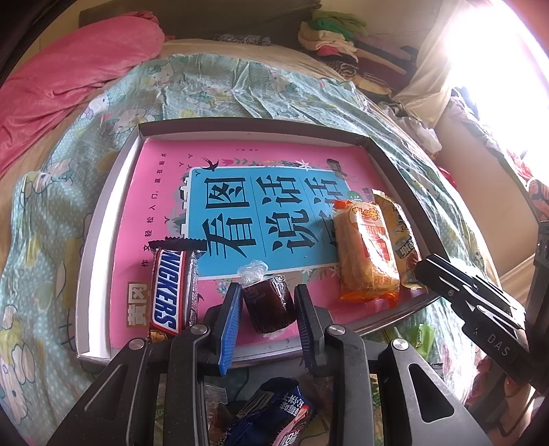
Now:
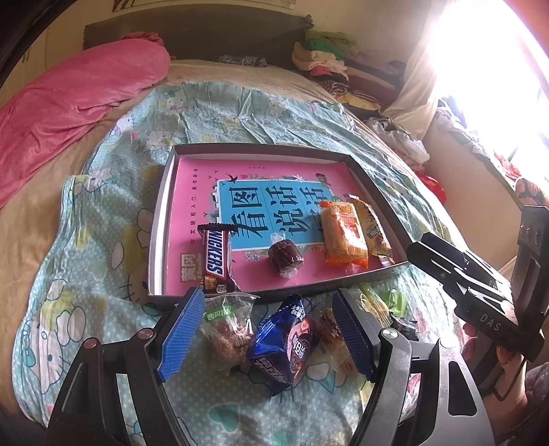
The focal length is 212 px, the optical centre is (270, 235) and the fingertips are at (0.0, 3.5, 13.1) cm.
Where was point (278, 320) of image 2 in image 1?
[258, 416]
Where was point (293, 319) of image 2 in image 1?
[283, 417]
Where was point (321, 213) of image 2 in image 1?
[335, 218]
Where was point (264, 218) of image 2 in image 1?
[251, 224]
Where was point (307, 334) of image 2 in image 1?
[304, 417]
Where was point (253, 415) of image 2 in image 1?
out of view
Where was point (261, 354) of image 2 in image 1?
out of view
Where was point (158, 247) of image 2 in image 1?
[100, 273]
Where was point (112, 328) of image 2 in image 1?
[54, 382]
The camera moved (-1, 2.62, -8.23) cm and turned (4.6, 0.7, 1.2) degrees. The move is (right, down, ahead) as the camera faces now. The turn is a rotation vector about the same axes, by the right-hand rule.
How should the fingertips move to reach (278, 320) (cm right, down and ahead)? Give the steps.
Same point in image 1: (258, 416)
Lens distortion: too large to triangulate
Estimated depth ≈ 14.6 cm
Right of the camera ≈ 0.6 cm
Down from the camera ≈ 6.2 cm
Offset = (right, down, depth) − fingertips = (0.6, 6.2, 14.6) − (0.0, 3.5, 13.1) = (0.6, 2.7, 1.5) cm
Between the fingers? no
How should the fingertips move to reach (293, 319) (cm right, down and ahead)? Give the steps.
Same point in image 1: (283, 417)
Lens distortion: too large to triangulate
Estimated depth ≈ 14.4 cm
Right of the camera ≈ 1.7 cm
Down from the camera ≈ 6.0 cm
Offset = (right, down, depth) − fingertips = (1.7, 6.0, 14.4) − (0.0, 3.5, 13.1) = (1.7, 2.5, 1.3) cm
Between the fingers? no
